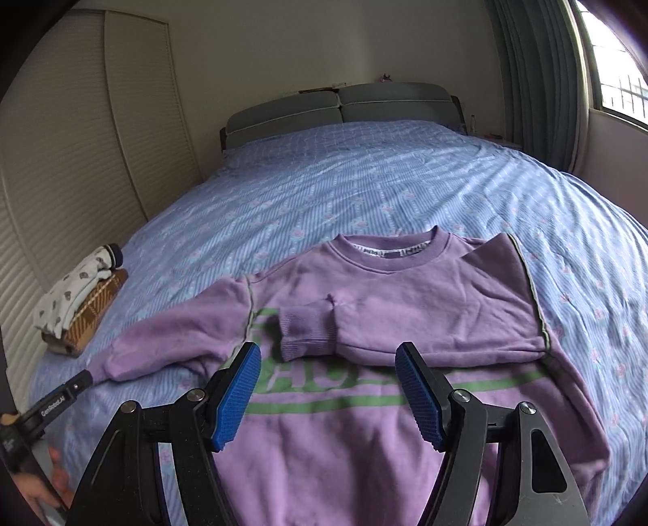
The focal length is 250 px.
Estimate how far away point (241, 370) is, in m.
0.094
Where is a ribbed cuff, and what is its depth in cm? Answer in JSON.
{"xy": [309, 331], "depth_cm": 22.9}
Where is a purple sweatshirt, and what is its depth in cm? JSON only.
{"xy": [329, 446], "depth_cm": 16.3}
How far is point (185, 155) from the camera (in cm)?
176.7
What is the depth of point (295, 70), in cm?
149.4
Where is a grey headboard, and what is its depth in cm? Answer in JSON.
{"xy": [379, 101], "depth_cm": 143.5}
